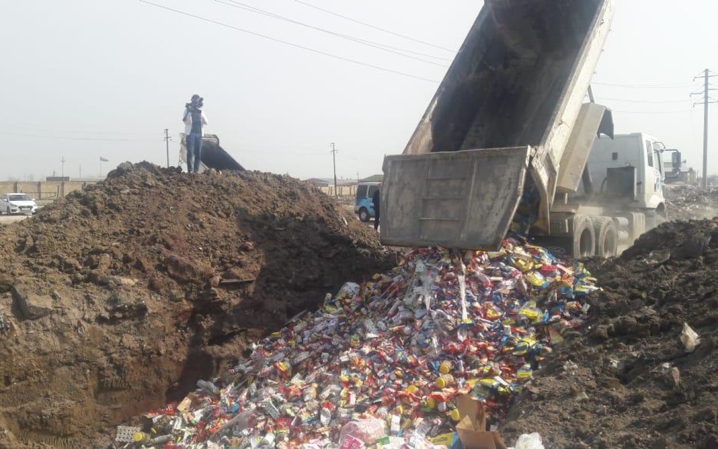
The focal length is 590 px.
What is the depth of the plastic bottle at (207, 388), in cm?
598.0
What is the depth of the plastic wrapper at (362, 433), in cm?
424.2
